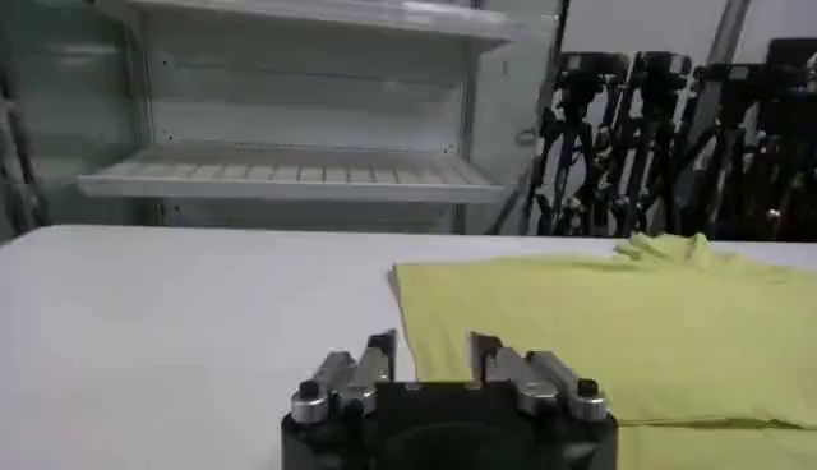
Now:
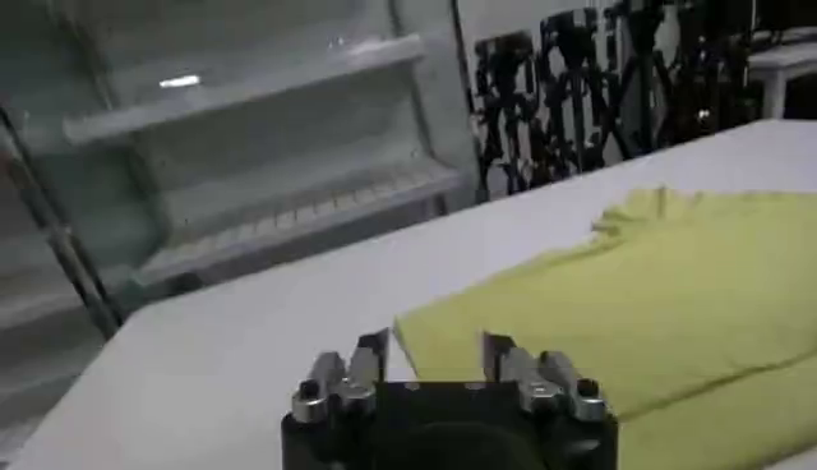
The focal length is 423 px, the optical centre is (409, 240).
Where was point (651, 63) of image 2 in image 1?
[732, 140]
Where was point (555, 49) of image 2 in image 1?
[638, 90]
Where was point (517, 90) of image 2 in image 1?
[586, 119]
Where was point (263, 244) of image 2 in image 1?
[250, 193]
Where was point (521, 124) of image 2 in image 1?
[579, 158]
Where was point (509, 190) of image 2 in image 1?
[541, 229]
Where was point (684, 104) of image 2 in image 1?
[754, 196]
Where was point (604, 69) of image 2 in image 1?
[676, 130]
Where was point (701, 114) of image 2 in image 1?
[771, 213]
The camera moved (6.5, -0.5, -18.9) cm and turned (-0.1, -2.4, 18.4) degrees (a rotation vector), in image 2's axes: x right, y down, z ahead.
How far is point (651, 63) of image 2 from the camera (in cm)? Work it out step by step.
Match in image 1: (732, 140)
Lens distortion: small
Corrected for the turn = (732, 140) rotated by (0.1, 2.4, -18.4) degrees = (710, 33)
Parallax in x = 710 − 651 = 59 px
Pixels from centre = 710 − 409 = 301 px
Depth = (focal length × move right − pixels from centre × move ahead) ÷ parallax = (423 × 6.5 − 301 × (-18.9)) ÷ 59 = (2749.5 − (-5688.9)) ÷ 59 = 8438.4 ÷ 59 = 143.0 cm
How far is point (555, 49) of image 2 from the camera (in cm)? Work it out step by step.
Match in image 1: (638, 90)
Lens distortion: small
Corrected for the turn = (638, 90) rotated by (0.1, 2.4, -18.4) degrees = (600, 17)
Parallax in x = 600 − 555 = 45 px
Pixels from centre = 600 − 409 = 191 px
Depth = (focal length × move right − pixels from centre × move ahead) ÷ parallax = (423 × 6.5 − 191 × (-18.9)) ÷ 45 = (2749.5 − (-3609.9)) ÷ 45 = 6359.4 ÷ 45 = 141.3 cm
